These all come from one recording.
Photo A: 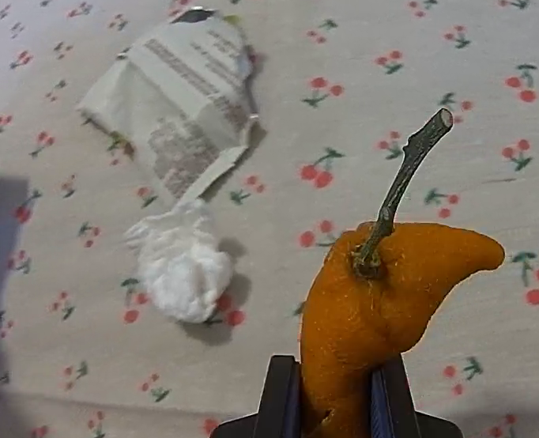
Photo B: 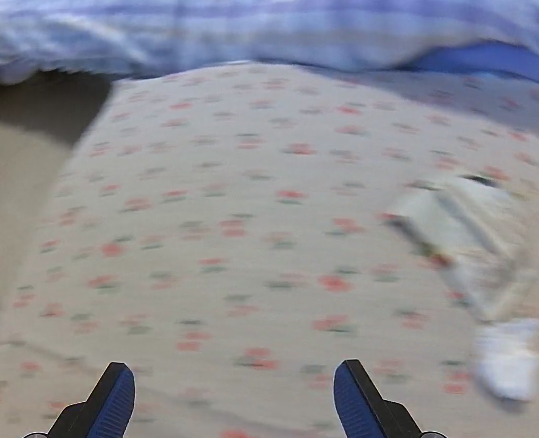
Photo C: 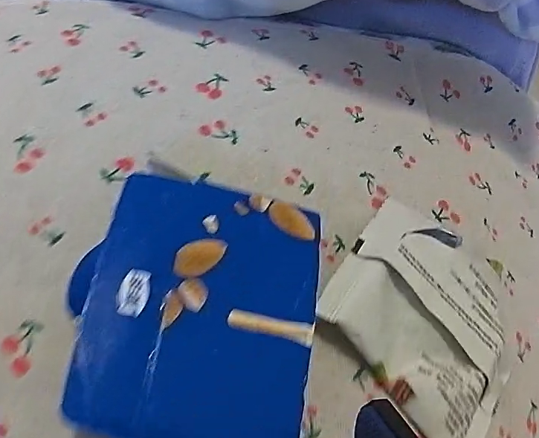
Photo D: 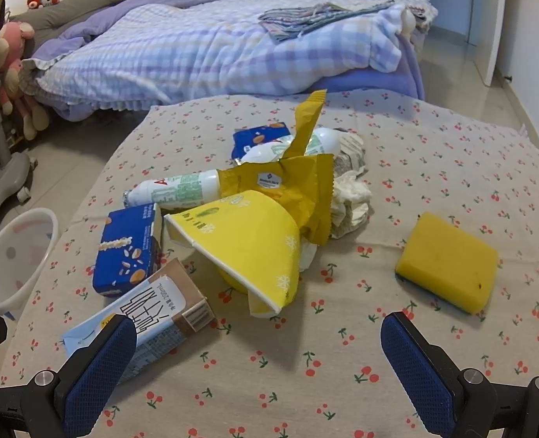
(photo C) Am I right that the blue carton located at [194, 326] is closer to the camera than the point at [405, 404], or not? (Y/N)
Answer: Y
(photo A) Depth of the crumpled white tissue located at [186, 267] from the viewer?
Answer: around 0.198 m
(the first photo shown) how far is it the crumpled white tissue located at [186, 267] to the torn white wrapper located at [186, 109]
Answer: around 0.070 m
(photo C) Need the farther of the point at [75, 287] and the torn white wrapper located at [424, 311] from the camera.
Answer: the torn white wrapper located at [424, 311]
